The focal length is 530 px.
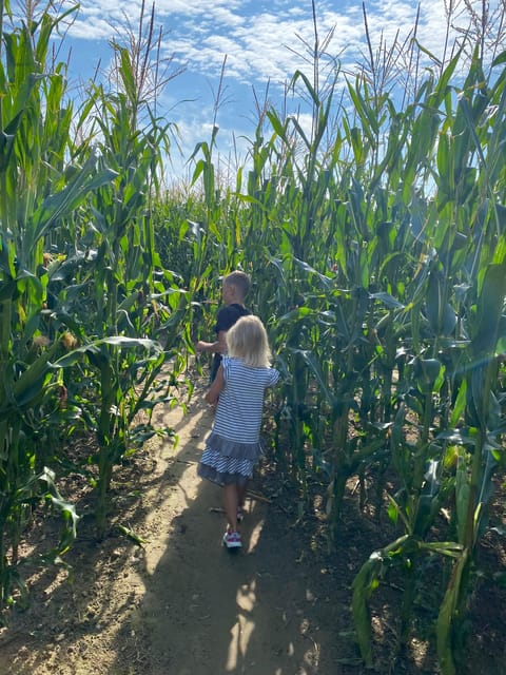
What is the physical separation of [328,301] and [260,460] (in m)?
1.51

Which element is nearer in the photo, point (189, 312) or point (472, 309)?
point (472, 309)

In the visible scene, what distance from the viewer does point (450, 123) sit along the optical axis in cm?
208

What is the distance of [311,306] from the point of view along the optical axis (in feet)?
11.1

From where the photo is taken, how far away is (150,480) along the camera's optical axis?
11.2 ft

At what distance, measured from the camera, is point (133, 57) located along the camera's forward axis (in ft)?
9.29

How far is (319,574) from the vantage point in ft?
8.79

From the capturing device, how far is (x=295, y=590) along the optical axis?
257 centimetres

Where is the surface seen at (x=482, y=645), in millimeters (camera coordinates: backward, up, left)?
(-2182, -1266, -941)

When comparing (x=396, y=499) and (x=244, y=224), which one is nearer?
(x=396, y=499)

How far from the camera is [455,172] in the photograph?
1.97 m

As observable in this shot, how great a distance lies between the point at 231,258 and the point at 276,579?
2.48 m

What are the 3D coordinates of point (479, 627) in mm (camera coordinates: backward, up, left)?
(-2271, -1237, -967)

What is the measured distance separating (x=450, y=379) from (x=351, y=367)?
0.60 m

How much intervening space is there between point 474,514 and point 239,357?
4.71 feet

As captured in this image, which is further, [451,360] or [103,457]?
[103,457]

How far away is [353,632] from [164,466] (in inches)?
68.7

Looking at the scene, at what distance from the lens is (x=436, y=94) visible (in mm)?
2143

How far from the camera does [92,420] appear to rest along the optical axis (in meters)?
2.65

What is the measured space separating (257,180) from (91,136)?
5.09 ft

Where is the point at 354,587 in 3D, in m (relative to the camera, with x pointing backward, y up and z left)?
(-1.85, -0.87, -0.35)

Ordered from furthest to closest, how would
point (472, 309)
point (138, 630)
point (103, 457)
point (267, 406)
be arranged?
point (267, 406) → point (103, 457) → point (138, 630) → point (472, 309)

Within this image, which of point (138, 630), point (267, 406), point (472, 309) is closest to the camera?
point (472, 309)
